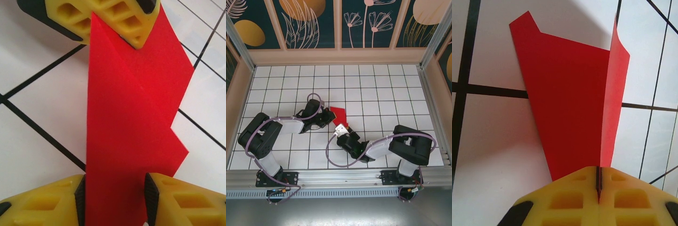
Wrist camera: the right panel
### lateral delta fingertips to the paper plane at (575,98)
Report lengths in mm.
Left by 13 mm.

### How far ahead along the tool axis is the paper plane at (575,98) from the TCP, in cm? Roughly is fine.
Approx. 4 cm.

